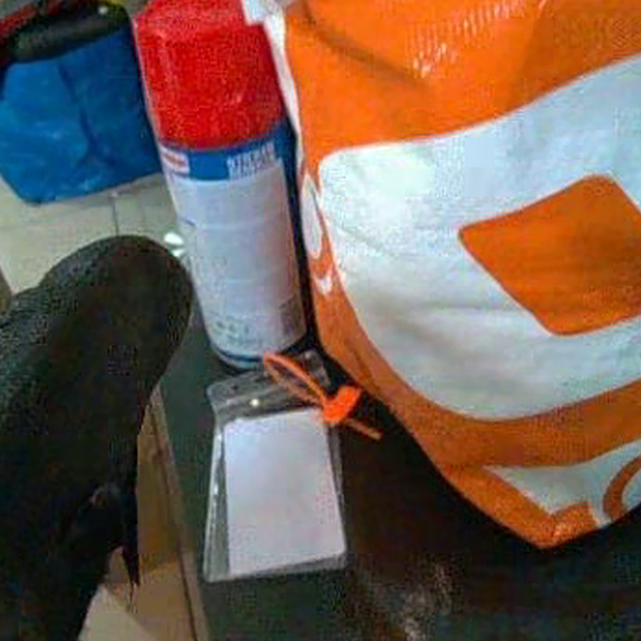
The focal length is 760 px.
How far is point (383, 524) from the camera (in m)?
0.35
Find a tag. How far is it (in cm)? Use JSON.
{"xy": [279, 487], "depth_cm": 36.7}
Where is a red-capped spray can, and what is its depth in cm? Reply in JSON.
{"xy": [225, 183], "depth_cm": 33.8}
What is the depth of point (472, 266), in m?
0.25
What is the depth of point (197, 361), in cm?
43.5
